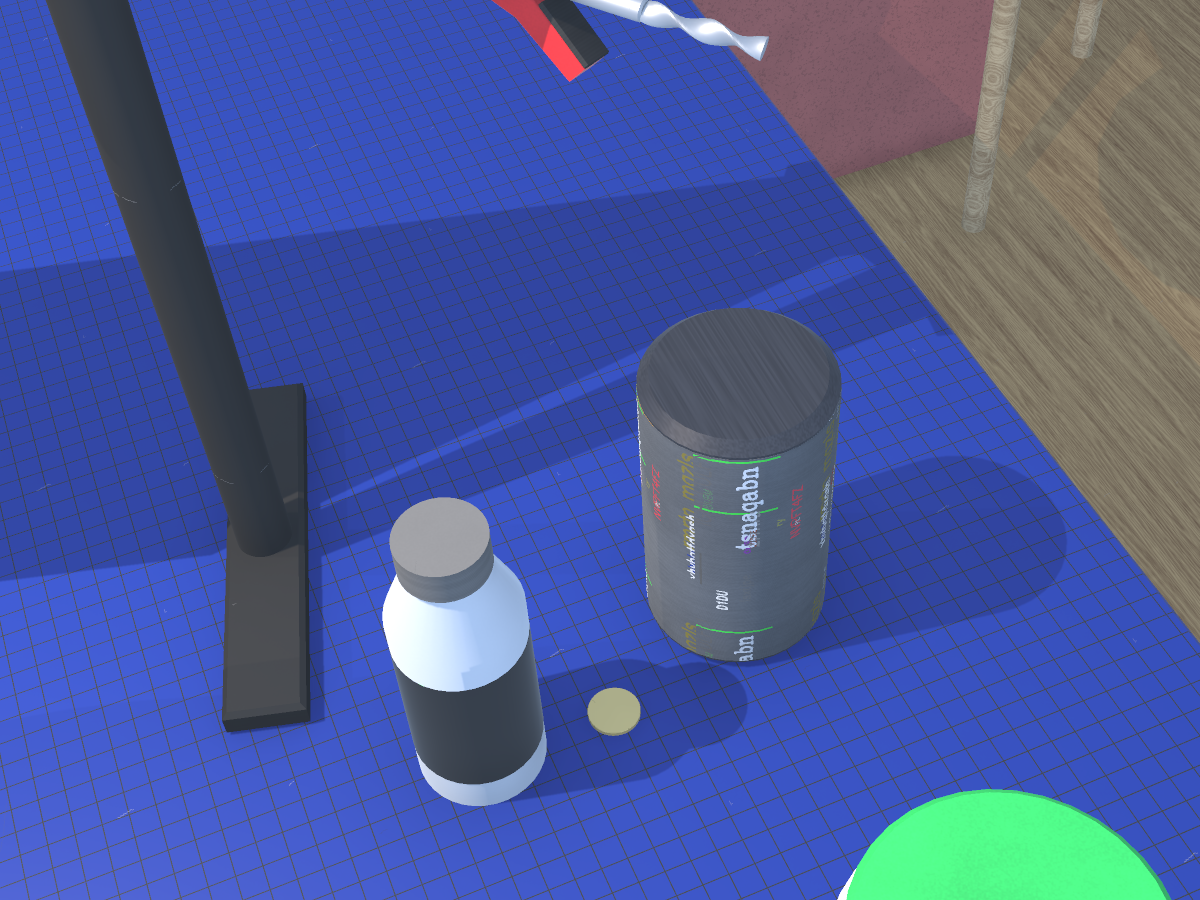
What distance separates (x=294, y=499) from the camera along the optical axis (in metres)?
0.659

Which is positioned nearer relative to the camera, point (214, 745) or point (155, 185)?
point (155, 185)

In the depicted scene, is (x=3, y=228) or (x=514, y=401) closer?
(x=514, y=401)

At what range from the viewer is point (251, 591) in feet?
2.069

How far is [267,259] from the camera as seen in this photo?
2.518 feet

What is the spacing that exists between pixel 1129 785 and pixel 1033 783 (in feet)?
0.105

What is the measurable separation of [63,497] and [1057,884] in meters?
0.436

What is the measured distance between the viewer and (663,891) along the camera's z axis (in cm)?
55.6

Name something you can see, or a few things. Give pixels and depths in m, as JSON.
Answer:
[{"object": "coin", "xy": [614, 711], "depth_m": 0.600}]

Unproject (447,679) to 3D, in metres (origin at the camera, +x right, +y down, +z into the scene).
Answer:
(-0.047, 0.071, 0.520)

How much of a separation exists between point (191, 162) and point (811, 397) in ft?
1.334

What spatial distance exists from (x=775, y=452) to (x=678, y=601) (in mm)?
92

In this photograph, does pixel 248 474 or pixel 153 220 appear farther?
pixel 248 474

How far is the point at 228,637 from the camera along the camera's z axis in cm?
61.7

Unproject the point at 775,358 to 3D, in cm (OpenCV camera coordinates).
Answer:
(5.7, -2.9, 54.3)

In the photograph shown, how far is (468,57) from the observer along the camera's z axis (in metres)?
0.859

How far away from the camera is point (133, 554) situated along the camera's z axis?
2.166ft

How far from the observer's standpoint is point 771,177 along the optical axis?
2.579 ft
